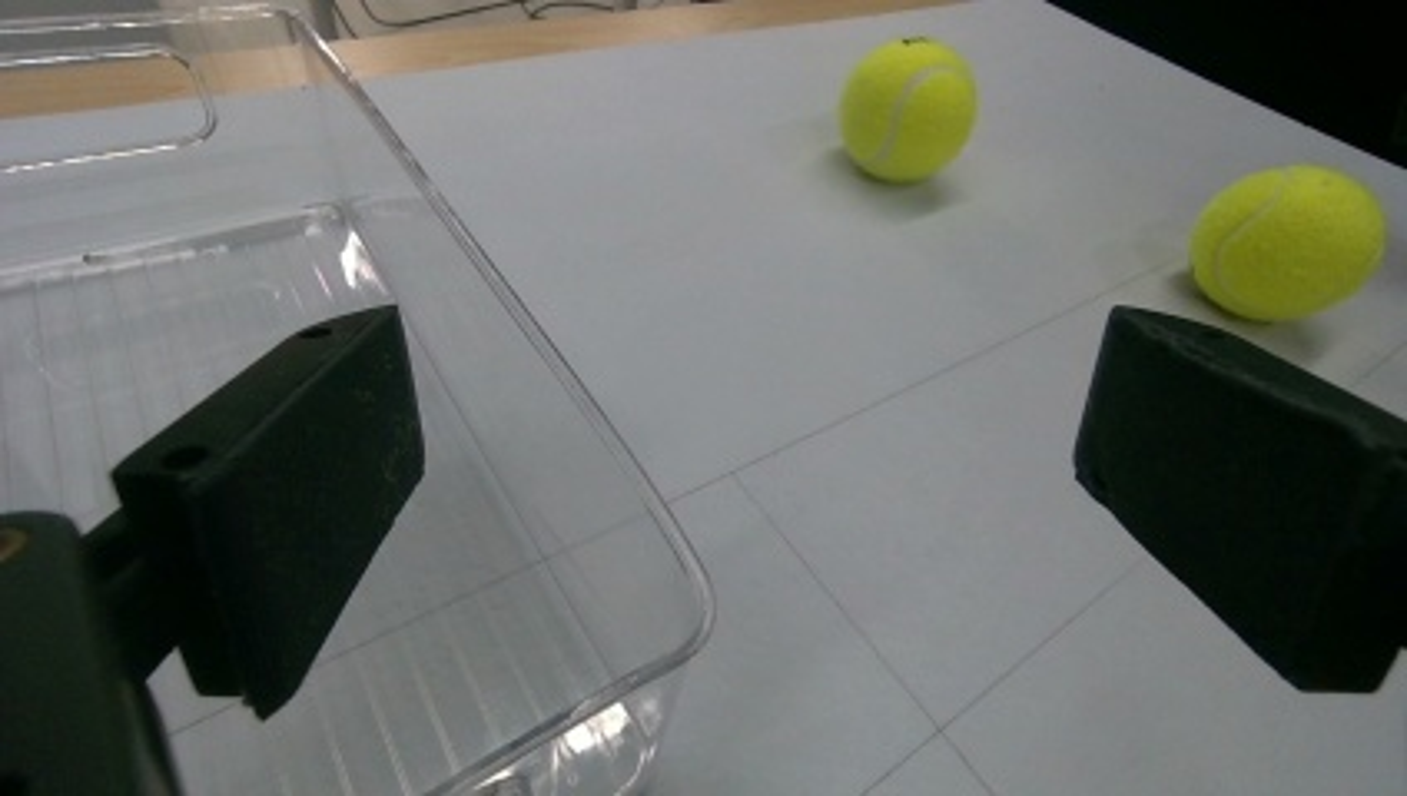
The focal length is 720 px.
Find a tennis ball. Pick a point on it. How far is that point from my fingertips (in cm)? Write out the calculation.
Where the fingertips would meet: at (734, 367), depth ≈ 10.8 cm
Tennis ball: at (1292, 227), depth ≈ 29.0 cm
Forward = object depth - fingertip depth = 29.0 - 10.8 = 18.2 cm
Right of the fingertips ≈ 23.4 cm
Down from the fingertips ≈ -6.5 cm
Straight-line distance = √(forward² + right² + down²) = √(18.2² + 23.4² + (-6.5)²) = 30.3 cm
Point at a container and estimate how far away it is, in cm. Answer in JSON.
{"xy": [227, 213], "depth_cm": 27.5}
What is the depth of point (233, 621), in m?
0.062
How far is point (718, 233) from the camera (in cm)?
31.6
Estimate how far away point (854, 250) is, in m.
0.322
